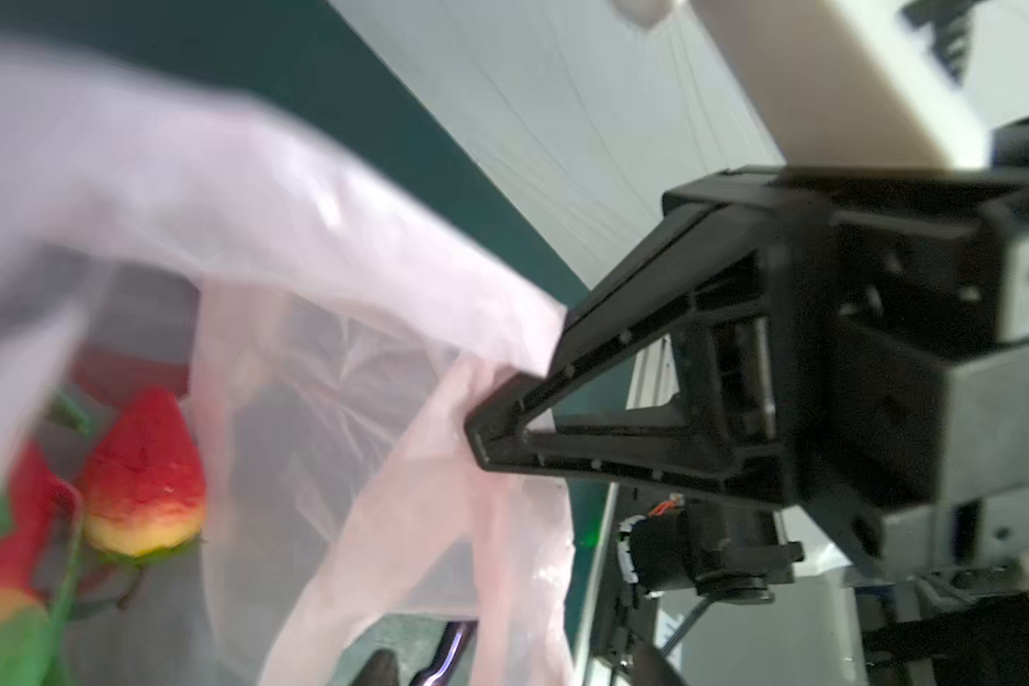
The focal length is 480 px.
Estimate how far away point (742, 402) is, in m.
0.12
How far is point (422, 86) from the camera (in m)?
0.48
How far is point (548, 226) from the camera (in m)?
0.57
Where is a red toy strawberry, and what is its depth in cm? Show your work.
Pixel: (146, 477)
Edges: (121, 414), (157, 553)
Span in pixels = √((157 - 121)² + (553 - 414)²) = 144 px
Actual span ≈ 6.0 cm
Depth = focal length × actual span / span in pixels = 480 × 6.0 / 144 = 20.0 cm
